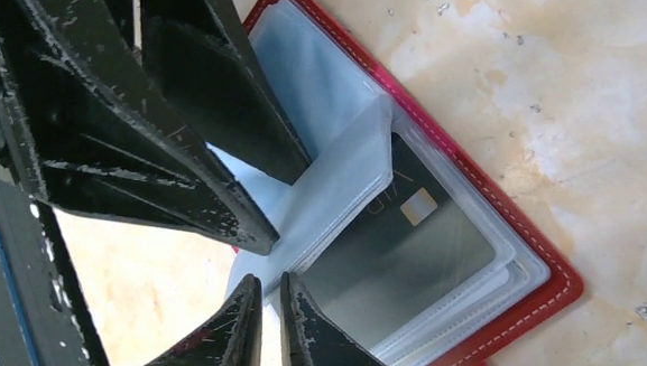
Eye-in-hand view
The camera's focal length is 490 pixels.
Input: Distance of the point at [102, 207] from the lens? Tell me briefly.
Output: Maybe 16.2 centimeters.
Input: How far is the point at [530, 317] from where the picture was taken? Tell me briefly.
Output: Around 15.5 centimeters.
Input: I'd like to know which is nearer the camera: the point at [27, 316] or the point at [518, 274]. Tell me briefly.
Output: The nearer one is the point at [518, 274].
Input: How far does the point at [24, 132] lie from the point of view of this shot? Tell me briefly.
Output: I'd estimate 13.4 centimeters.
